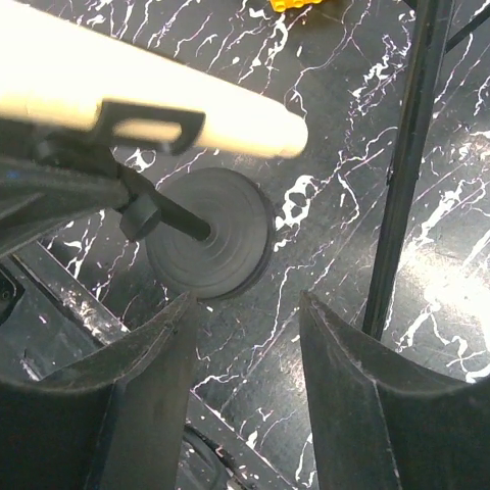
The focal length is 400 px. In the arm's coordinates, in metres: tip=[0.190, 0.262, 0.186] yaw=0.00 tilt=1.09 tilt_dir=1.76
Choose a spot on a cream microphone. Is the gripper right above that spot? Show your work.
Cream microphone: pixel (2, 58)
Spot straight below the gripper: (323, 315)
Offset right in the picture ≈ -0.056 m
Offset up in the picture ≈ 0.071 m
Picture right, in the arm's axes = (cos(yaw), sin(yaw)) = (cos(0.00), sin(0.00)) = (1.000, 0.000)
Picture up, in the arm's axes = (-sin(yaw), cos(yaw)) = (0.000, 1.000)
Move = offset right × picture right + offset up × picture up = -0.056 × (1.000, 0.000) + 0.071 × (0.000, 1.000) = (-0.056, 0.071) m
New position = tip + move = (0.190, 0.262) + (-0.056, 0.071) = (0.134, 0.333) m
Length of the move = √((-0.056)² + 0.071²) = 0.090 m
Lined up (within 0.02 m)? 0.090 ≥ 0.02, so no
